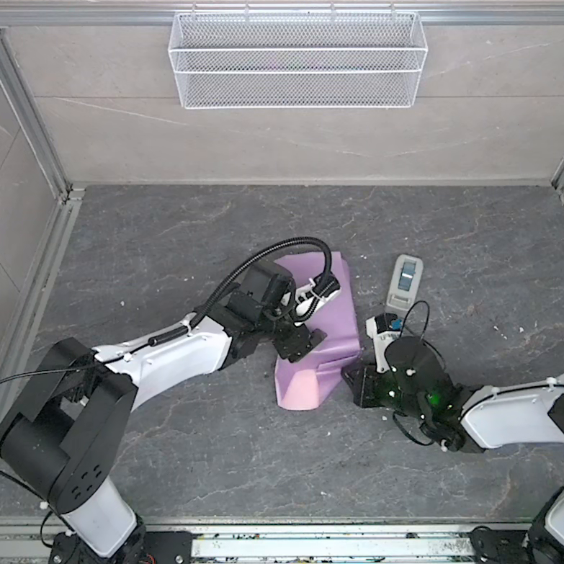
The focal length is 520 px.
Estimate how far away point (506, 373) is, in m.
0.943
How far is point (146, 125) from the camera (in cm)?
113.5
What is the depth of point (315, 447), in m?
0.855
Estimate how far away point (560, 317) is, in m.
1.017
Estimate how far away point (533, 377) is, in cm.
93.2
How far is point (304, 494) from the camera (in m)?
0.809
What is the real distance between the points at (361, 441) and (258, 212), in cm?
54.2
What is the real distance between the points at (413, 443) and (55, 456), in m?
0.537
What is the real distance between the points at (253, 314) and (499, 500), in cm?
48.8
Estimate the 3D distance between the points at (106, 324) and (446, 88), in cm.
81.6
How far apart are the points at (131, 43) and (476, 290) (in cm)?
82.3
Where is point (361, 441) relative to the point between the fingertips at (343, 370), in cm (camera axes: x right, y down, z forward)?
2.4, 10.2, -5.6
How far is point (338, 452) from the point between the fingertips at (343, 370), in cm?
13.4
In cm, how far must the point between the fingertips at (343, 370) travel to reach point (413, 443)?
16.9
